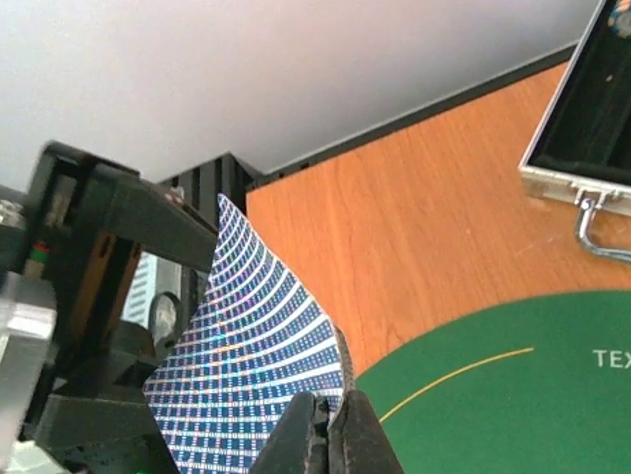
### Estimate the camera's range to the point at (152, 271). Answer in millimeters. Format: JSON
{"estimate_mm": 546}

### How far away does the point at (359, 281) sit from the point where this was shot, in millimeters? Format: JSON
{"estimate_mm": 443}

### Please give distance of the point at (541, 139) from the point at (352, 415). Answer in millimeters. Format: JSON
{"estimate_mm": 377}

### How far away from the viewer does the point at (352, 415) sit, in millimeters? Format: JSON
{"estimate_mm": 80}

### Where along the depth axis is the point at (434, 354), counting from the camera, in millimeters? Format: JSON
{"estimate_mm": 382}

### The point at (134, 240) or the point at (356, 206), which one's closer? Format: JSON
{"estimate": "point at (134, 240)"}

### Estimate depth: the point at (541, 139). Answer in millimeters. Format: JSON
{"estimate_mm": 403}

